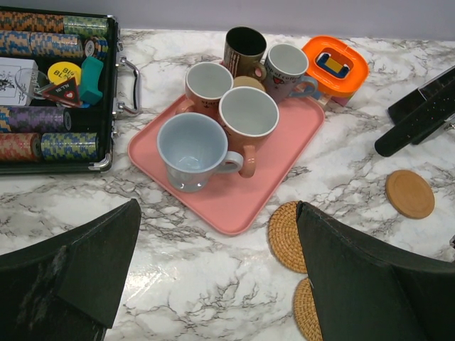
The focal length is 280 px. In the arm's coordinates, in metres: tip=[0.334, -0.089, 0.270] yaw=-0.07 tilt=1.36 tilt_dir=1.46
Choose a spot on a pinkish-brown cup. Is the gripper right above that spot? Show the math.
Pinkish-brown cup: at (249, 117)
Spot straight below the gripper: (190, 274)
Error right in the image ≈ 0.066 m
Error up in the image ≈ 0.204 m
Image right, in the arm's axes = (cos(yaw), sin(yaw)) = (cos(-0.07), sin(-0.07)) = (0.998, -0.070)
Image up, in the arm's axes = (-sin(yaw), cos(yaw)) = (0.070, 0.998)
Move = error right · image right + error up · image up = 0.066 · (0.998, -0.070) + 0.204 · (0.070, 0.998) = (0.080, 0.199) m
Target = tip + move = (0.334, -0.089) + (0.080, 0.199) = (0.414, 0.110) m
Distance to move = √(0.080² + 0.199²) = 0.214 m
Lined up (within 0.02 m)? 0.214 ≥ 0.02, so no
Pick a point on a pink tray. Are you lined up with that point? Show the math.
Pink tray: at (231, 200)
Spot straight below the gripper: (190, 274)
Error right in the image ≈ 0.055 m
Error up in the image ≈ 0.107 m
Image right, in the arm's axes = (cos(yaw), sin(yaw)) = (cos(-0.07), sin(-0.07)) = (0.998, -0.070)
Image up, in the arm's axes = (-sin(yaw), cos(yaw)) = (0.070, 0.998)
Move = error right · image right + error up · image up = 0.055 · (0.998, -0.070) + 0.107 · (0.070, 0.998) = (0.062, 0.103) m
Target = tip + move = (0.334, -0.089) + (0.062, 0.103) = (0.396, 0.014) m
Distance to move = √(0.062² + 0.103²) = 0.120 m
Lined up (within 0.02 m)? 0.120 ≥ 0.02, so no
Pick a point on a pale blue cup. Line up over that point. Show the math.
Pale blue cup: at (286, 63)
Spot straight below the gripper: (190, 274)
Error right in the image ≈ 0.134 m
Error up in the image ≈ 0.326 m
Image right, in the arm's axes = (cos(yaw), sin(yaw)) = (cos(-0.07), sin(-0.07)) = (0.998, -0.070)
Image up, in the arm's axes = (-sin(yaw), cos(yaw)) = (0.070, 0.998)
Move = error right · image right + error up · image up = 0.134 · (0.998, -0.070) + 0.326 · (0.070, 0.998) = (0.157, 0.316) m
Target = tip + move = (0.334, -0.089) + (0.157, 0.316) = (0.491, 0.227) m
Distance to move = √(0.157² + 0.316²) = 0.353 m
Lined up before moving (within 0.02 m)? 0.353 ≥ 0.02, so no
